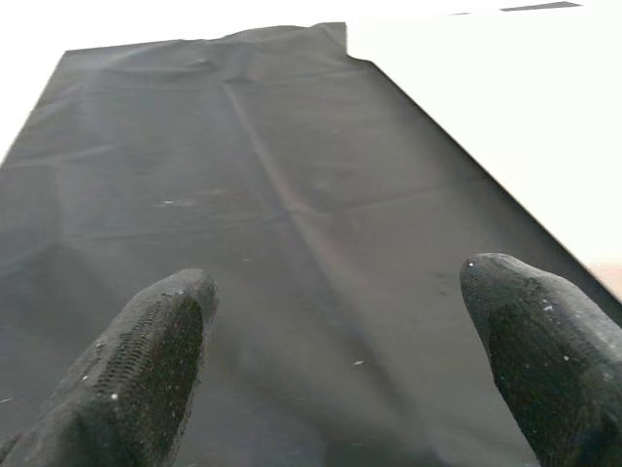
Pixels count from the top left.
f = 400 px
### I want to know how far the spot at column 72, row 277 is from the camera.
8.7 inches.

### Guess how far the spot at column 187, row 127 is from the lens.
14.0 inches.

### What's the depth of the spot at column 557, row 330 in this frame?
2.6 inches.

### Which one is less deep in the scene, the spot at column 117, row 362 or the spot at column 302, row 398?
The spot at column 117, row 362.

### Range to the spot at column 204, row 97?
15.6 inches.

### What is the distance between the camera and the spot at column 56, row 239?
9.4 inches.

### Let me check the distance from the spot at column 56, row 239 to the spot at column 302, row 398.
7.1 inches.

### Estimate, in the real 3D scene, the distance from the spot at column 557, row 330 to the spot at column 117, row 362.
2.8 inches.

